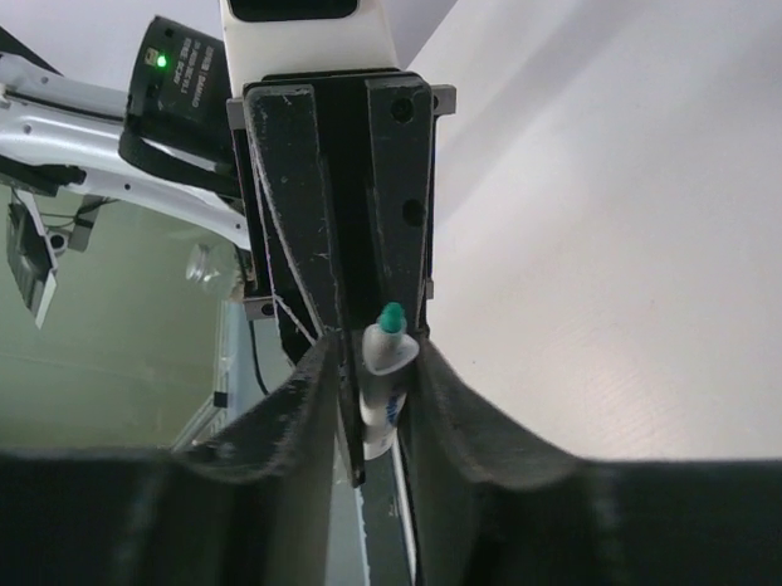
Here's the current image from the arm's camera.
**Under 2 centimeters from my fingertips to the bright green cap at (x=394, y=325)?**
No

